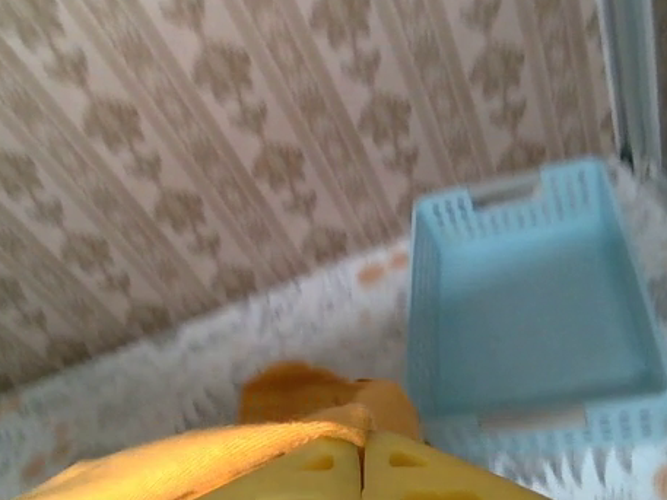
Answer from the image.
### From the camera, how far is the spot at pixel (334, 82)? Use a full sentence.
The photo places the spot at pixel (334, 82) at a depth of 642 millimetres.

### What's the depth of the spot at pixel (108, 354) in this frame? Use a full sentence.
The spot at pixel (108, 354) is at a depth of 870 millimetres.

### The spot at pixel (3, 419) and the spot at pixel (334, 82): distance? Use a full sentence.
The distance of the spot at pixel (3, 419) from the spot at pixel (334, 82) is about 680 millimetres.

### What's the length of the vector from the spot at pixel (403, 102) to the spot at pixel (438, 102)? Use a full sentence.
The straight-line distance between the spot at pixel (403, 102) and the spot at pixel (438, 102) is 43 millimetres.

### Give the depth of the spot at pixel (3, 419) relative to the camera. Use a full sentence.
Seen from the camera, the spot at pixel (3, 419) lies at a depth of 842 millimetres.

